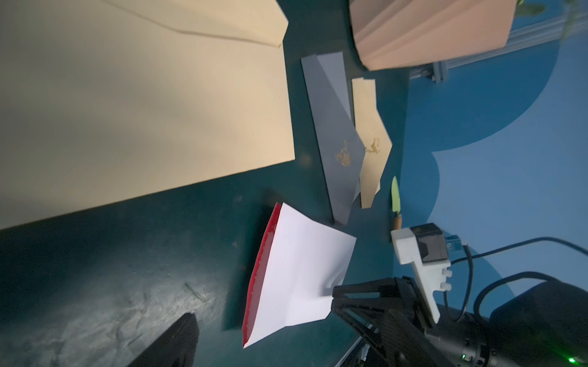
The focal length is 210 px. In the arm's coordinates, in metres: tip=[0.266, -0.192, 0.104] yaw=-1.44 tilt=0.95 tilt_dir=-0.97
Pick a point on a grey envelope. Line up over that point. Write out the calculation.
Grey envelope: pixel (334, 143)
Where the gripper would land: (193, 260)
Gap right in the picture ≈ 0.176 m
Gap up in the picture ≈ 0.097 m
Picture right, in the arm's axes = (cos(yaw), sin(yaw)) = (cos(-1.44), sin(-1.44)) = (0.130, -0.991)
Picture up, in the arm's axes = (-sin(yaw), cos(yaw)) = (0.991, 0.130)
Move = gap right × picture right + gap up × picture up = 0.176 × (0.130, -0.991) + 0.097 × (0.991, 0.130) = (0.119, -0.162) m
New position = tip + move = (0.266, -0.192) + (0.119, -0.162) = (0.385, -0.354) m
Length of the move = √(0.119² + (-0.162)²) = 0.201 m
Lined up already (within 0.02 m)? 0.201 ≥ 0.02, so no
